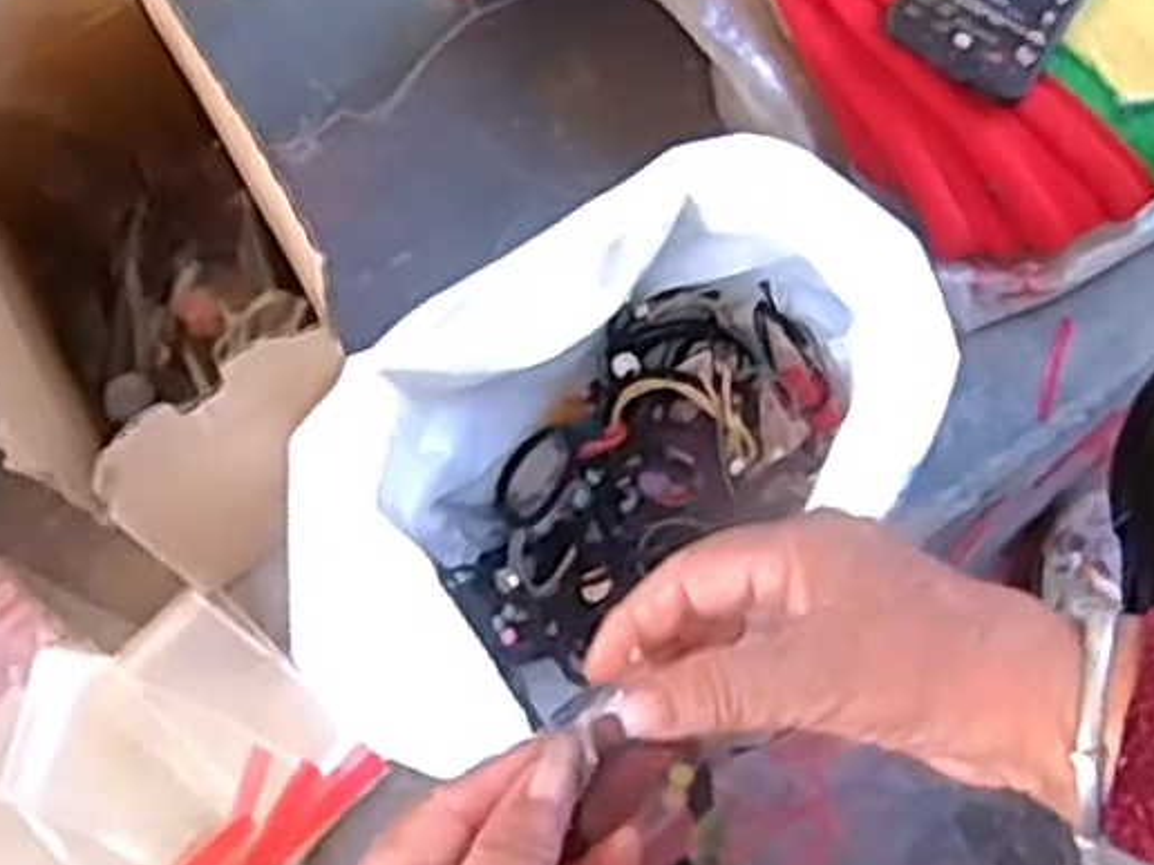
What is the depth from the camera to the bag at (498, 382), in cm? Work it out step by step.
Edges: (288, 632), (922, 244)
Physical span parallel to the image plane: about 30.9 cm
Span in the image = sqrt((922 - 288)^2 + (632 - 244)^2) = 743 px
Focal length: about 1490 px
Distance from the camera = focal length * physical span / span in the image = 1490 * 30.9 / 743 = 62.0 cm
